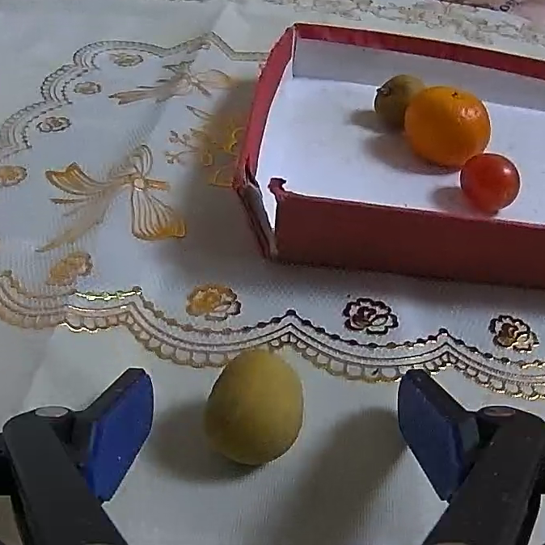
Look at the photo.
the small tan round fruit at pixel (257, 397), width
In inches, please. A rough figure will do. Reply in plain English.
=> The real width of the small tan round fruit at pixel (257, 397) is roughly 1 in.
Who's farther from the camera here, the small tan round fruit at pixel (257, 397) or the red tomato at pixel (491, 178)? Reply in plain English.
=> Seen from the camera, of the small tan round fruit at pixel (257, 397) and the red tomato at pixel (491, 178) the further one is the red tomato.
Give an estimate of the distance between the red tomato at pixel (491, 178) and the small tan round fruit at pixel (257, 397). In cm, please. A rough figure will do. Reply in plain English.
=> Measured in 3D, the distance from the red tomato at pixel (491, 178) to the small tan round fruit at pixel (257, 397) is 16 cm.
